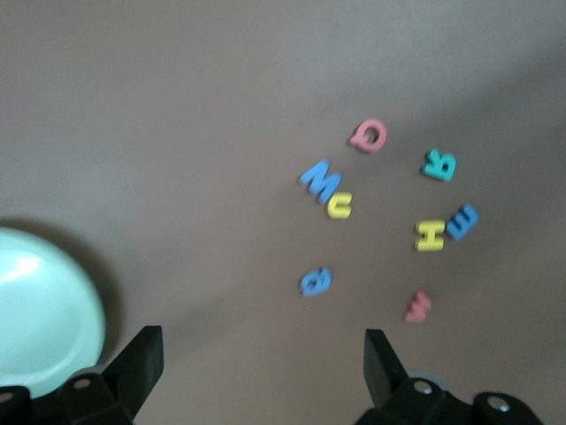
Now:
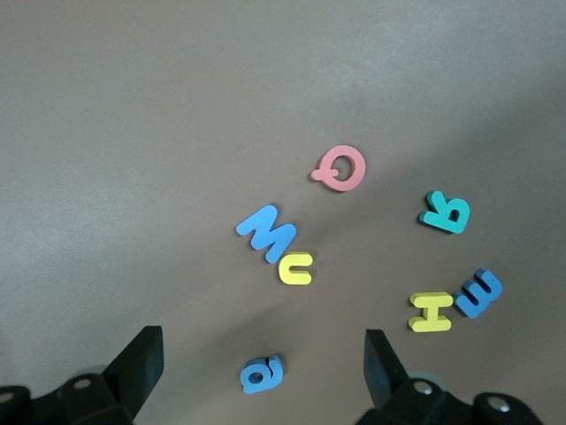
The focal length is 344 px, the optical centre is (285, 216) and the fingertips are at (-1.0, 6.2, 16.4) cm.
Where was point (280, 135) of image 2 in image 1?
[329, 112]
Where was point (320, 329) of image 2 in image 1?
[355, 249]
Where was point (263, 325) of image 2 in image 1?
[317, 245]
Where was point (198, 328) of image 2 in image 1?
[271, 248]
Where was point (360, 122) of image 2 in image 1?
[382, 103]
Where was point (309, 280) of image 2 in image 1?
[348, 214]
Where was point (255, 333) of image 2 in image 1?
[311, 252]
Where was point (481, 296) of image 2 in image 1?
[463, 223]
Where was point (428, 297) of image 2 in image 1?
[428, 224]
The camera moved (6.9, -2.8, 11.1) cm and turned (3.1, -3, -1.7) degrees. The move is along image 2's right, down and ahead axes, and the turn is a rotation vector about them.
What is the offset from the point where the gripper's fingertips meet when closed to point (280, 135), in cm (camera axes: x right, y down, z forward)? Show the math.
Match in image 1: (329, 112)
Lens distortion: small
Without the rotation = (329, 112) rotated by (-3.1, 3, 1.7) degrees = (349, 133)
Parallax in x = 349 − 280 = 69 px
Pixels from centre = 349 − 285 = 64 px
Depth = (focal length × move right − pixels from centre × move ahead) / parallax = (344 × 6.9 − 64 × 11.1) / 69 = (2373.6 − 710.4) / 69 = 1663.2 / 69 = 24.1 cm
Right of the camera = (x − centre x) × depth / focal length = (280 − 285) × 24.1 / 344 = -0.4 cm
Down from the camera = (y − centre y) × depth / focal length = (135 − 216) × 24.1 / 344 = -5.7 cm
From the fingertips = (right, down, depth) − fingertips = (-0.4, -5.7, 24.1) − (-1.0, 6.2, 16.4) = (0.6, -11.9, 7.7) cm
Would the fingertips close on that exact spot? no
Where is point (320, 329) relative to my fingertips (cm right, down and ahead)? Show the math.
Match in image 1: (355, 249)
Lens distortion: small
Without the rotation = (355, 249) rotated by (-3.1, 3, 1.7) degrees = (373, 271)
Parallax in y = 271 − 329 = -58 px
Pixels from centre = 271 − 216 = 55 px
Depth = (focal length × move down − pixels from centre × move ahead) / parallax = (344 × (-2.8) − 55 × 11.1) / (-58) = (-963.2 − 610.5) / (-58) = -1573.7 / (-58) = 27.1 cm
Right of the camera = (x − centre x) × depth / focal length = (320 − 285) × 27.1 / 344 = 2.8 cm
Down from the camera = (y − centre y) × depth / focal length = (329 − 216) × 27.1 / 344 = 8.9 cm
From the fingertips = (right, down, depth) − fingertips = (2.8, 8.9, 27.1) − (-1.0, 6.2, 16.4) = (3.8, 2.7, 10.7) cm
Would the fingertips close on that exact spot? no
